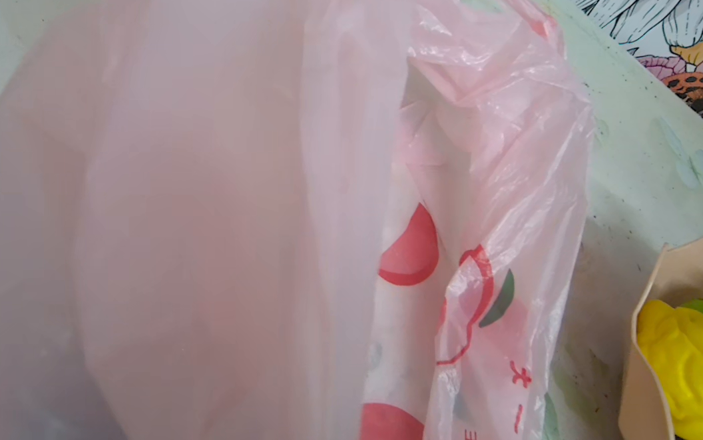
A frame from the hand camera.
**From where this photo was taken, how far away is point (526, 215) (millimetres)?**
In camera coordinates, point (526, 215) has a depth of 240 millimetres.

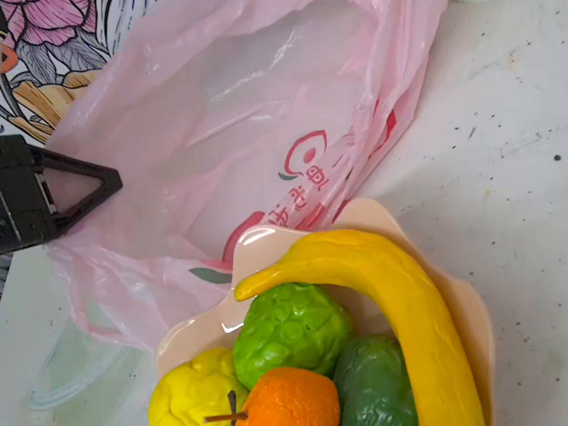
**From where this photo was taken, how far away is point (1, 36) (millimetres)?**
In camera coordinates, point (1, 36) has a depth of 577 millimetres.

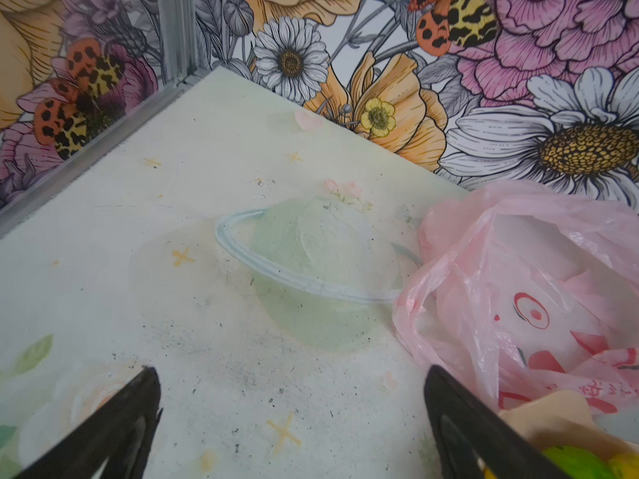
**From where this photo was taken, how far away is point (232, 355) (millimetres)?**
In camera coordinates, point (232, 355) has a depth of 251 millimetres.

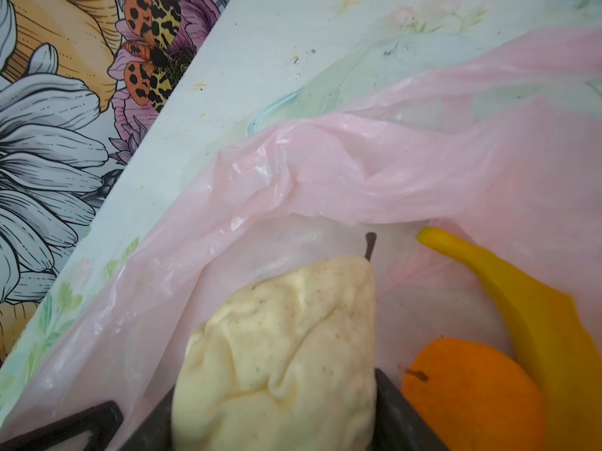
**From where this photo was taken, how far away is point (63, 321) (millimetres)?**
In camera coordinates, point (63, 321) has a depth of 272 millimetres.

